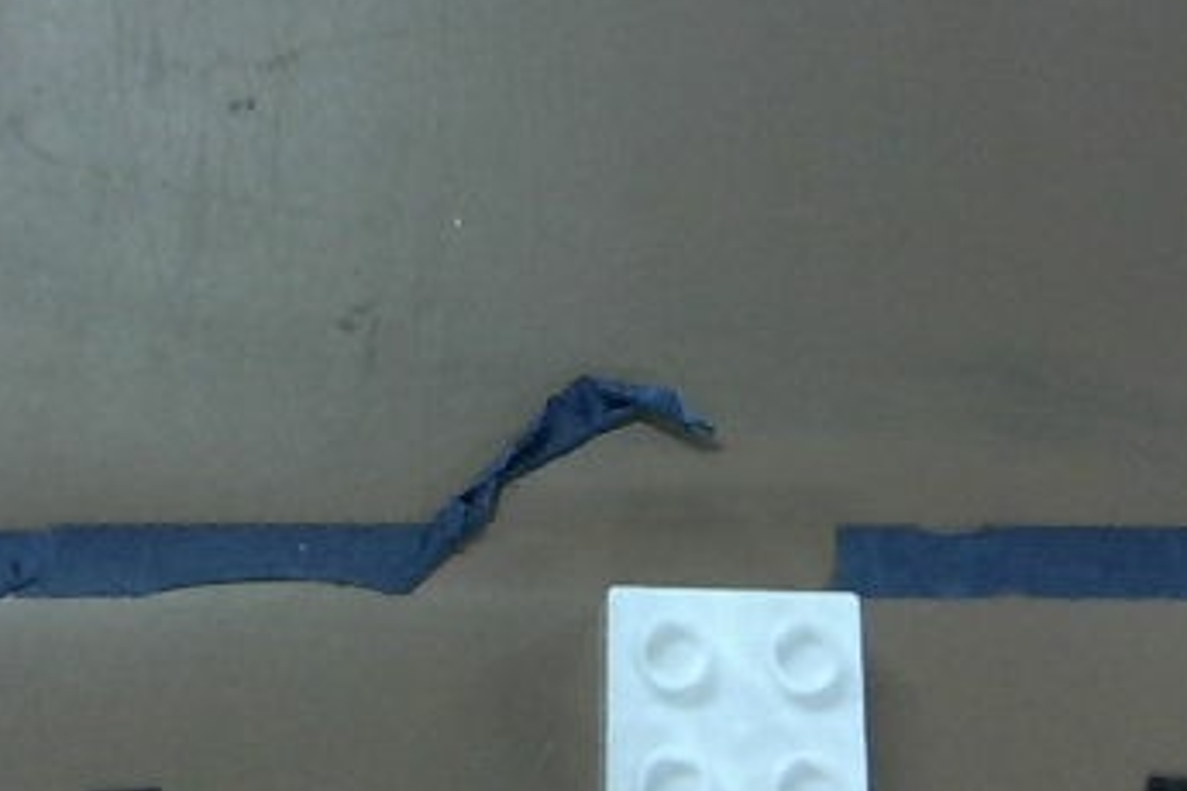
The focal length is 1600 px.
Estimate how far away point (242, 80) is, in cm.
24.8
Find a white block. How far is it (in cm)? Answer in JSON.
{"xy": [731, 686], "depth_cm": 19.8}
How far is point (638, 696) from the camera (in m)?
0.197
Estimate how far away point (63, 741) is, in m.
0.215
